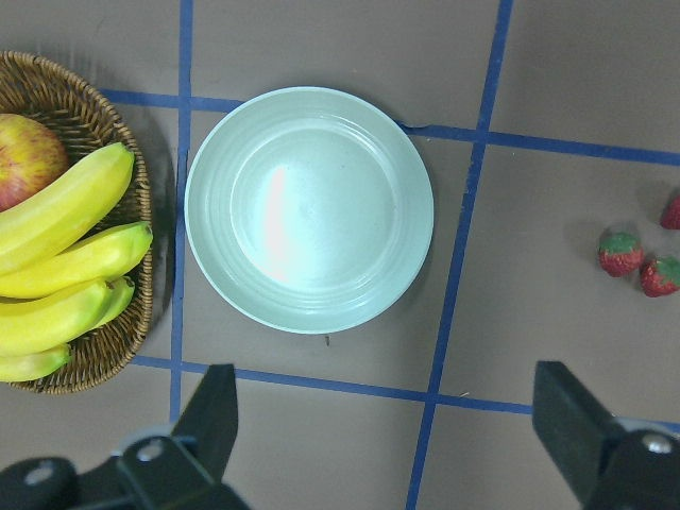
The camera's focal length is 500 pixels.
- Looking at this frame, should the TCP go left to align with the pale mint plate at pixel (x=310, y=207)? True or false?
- true
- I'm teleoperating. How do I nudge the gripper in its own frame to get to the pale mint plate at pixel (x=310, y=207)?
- 4.8 centimeters left; 2.3 centimeters up; 26.1 centimeters forward
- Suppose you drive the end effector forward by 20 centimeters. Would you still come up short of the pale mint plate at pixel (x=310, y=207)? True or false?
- true
